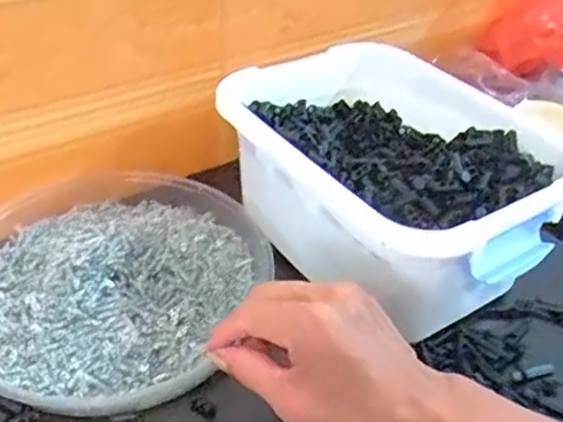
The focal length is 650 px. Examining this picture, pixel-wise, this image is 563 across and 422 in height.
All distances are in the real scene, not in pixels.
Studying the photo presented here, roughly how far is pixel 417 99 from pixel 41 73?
1.048ft

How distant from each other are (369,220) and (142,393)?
18.4cm

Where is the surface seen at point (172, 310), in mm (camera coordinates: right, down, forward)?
(-79, 72, 471)

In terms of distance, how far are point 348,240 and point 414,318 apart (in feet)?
0.244

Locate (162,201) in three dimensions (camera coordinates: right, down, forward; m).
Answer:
(-0.105, -0.009, 0.571)

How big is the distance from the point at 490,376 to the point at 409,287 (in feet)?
0.308

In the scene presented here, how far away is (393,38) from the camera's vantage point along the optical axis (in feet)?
2.605

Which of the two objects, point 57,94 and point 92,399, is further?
point 57,94

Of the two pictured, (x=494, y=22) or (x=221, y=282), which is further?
(x=494, y=22)

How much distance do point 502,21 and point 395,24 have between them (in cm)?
13.5

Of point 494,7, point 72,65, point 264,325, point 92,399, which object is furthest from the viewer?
point 494,7

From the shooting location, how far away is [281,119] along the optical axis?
53.9cm

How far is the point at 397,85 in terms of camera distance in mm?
584

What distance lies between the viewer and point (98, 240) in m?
0.483

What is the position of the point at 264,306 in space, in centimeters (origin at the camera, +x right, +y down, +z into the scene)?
(-0.9, 5.3, 35.7)

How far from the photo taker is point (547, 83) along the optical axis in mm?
772

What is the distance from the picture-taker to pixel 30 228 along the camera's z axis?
1.759 ft

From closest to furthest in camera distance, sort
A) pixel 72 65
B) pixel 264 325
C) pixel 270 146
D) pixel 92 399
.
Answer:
pixel 264 325
pixel 92 399
pixel 270 146
pixel 72 65

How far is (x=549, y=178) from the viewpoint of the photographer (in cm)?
47.5

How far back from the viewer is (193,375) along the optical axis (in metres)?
0.435

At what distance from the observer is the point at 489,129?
52.1 cm

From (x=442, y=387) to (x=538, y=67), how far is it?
0.554 meters

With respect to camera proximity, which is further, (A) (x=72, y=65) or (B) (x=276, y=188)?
(A) (x=72, y=65)
